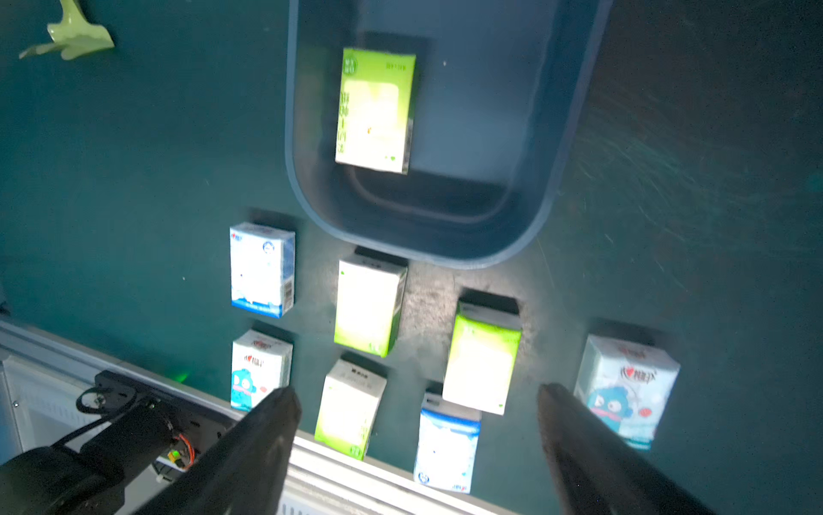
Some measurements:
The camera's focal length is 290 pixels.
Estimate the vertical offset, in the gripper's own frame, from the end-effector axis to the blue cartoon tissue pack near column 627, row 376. 86 millimeters down
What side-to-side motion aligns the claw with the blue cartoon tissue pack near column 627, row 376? 157 millimeters to the right
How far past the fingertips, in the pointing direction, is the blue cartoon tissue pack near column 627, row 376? 87 millimeters
